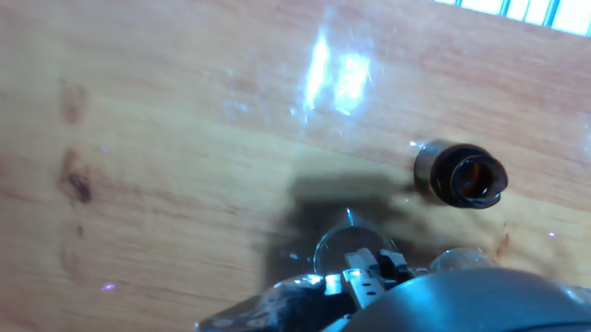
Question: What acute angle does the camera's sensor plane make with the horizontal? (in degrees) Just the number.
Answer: 8

